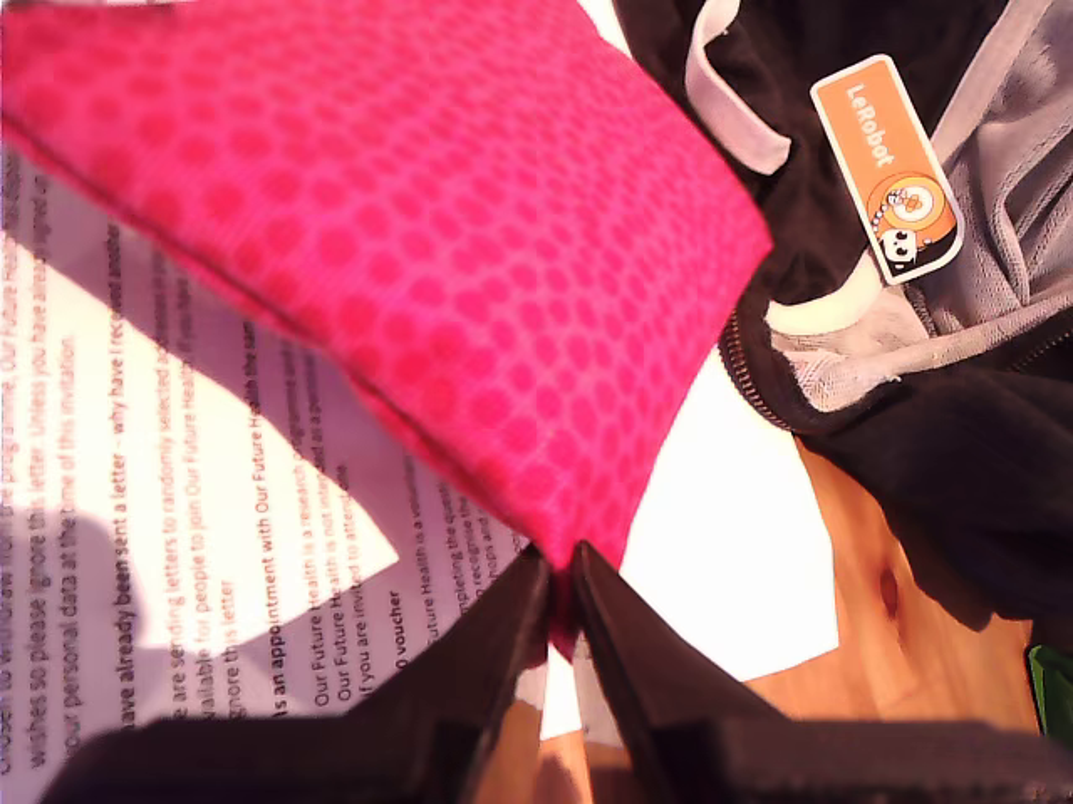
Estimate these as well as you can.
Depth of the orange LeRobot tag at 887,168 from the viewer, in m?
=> Looks like 0.330 m.
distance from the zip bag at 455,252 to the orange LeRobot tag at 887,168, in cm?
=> Best guess: 27.1 cm.
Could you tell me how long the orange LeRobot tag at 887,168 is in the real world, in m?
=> Probably 0.099 m.
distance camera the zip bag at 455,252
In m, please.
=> That's 0.127 m.
